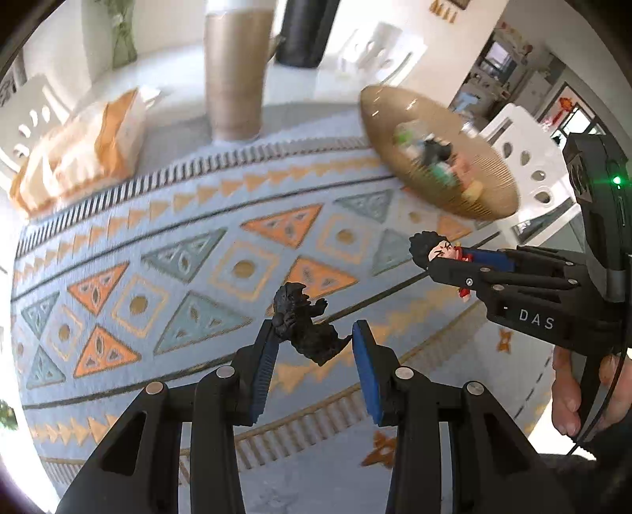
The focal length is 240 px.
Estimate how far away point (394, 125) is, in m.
0.32
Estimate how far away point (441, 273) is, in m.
0.16
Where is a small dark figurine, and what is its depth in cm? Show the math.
Location: (316, 341)
Opposite edges: (274, 296), (342, 350)
Apparent size = sqrt((342 - 274)^2 + (350 - 296)^2) = 87 px
Physical size ≈ 4.4 cm
Depth = focal length * physical size / apparent size = 240 * 4.4 / 87 = 12.1 cm
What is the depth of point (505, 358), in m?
0.21
